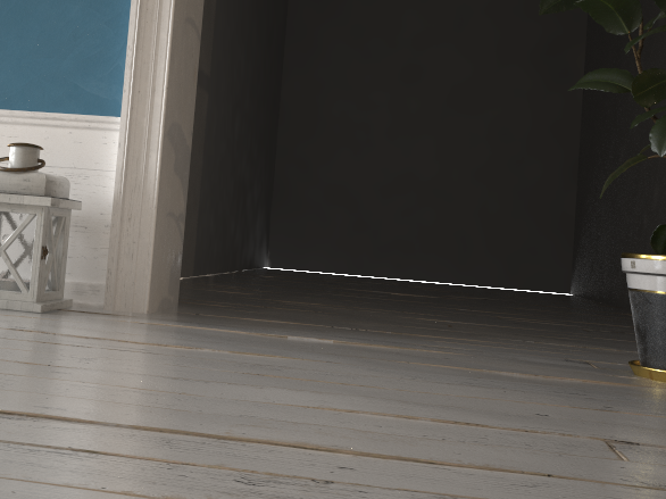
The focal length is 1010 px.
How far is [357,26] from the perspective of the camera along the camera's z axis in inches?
356

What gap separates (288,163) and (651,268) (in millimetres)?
6780

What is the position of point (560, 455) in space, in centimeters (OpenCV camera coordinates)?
(30, 27, 140)

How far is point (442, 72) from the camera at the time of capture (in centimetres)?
899

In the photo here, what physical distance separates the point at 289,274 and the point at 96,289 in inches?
184

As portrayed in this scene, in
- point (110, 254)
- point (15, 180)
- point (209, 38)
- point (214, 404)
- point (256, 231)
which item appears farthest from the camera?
point (256, 231)

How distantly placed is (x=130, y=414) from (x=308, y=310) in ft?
8.05

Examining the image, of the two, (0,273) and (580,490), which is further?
(0,273)

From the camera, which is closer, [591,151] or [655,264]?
[655,264]

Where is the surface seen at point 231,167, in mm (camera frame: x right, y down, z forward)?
(-693, -557, 6813)

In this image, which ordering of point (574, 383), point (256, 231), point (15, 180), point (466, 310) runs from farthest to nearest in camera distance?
point (256, 231) → point (466, 310) → point (15, 180) → point (574, 383)

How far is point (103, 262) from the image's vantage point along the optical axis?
3077 mm

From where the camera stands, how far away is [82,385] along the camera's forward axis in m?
1.59

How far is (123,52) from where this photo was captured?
3.08 m

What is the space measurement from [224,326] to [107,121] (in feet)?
2.50

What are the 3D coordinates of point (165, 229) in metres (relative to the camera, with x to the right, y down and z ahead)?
(-0.53, -0.06, 3.18)

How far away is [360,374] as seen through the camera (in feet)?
6.84

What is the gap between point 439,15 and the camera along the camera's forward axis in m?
8.99

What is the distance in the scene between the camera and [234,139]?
270 inches

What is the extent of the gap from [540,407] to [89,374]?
0.79 m

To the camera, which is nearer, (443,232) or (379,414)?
(379,414)

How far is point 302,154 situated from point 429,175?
114 centimetres

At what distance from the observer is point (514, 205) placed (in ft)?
29.4
